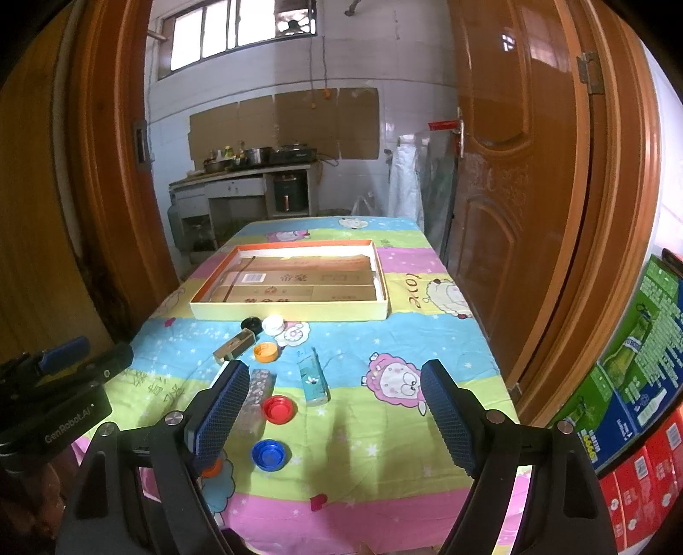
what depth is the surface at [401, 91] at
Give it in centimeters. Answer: Approx. 170.3 cm
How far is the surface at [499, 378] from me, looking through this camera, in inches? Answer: Approx. 10.3 in
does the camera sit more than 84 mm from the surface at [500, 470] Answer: No
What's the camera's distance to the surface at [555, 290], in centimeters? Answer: Approx. 44.5 cm
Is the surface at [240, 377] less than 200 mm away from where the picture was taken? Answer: Yes
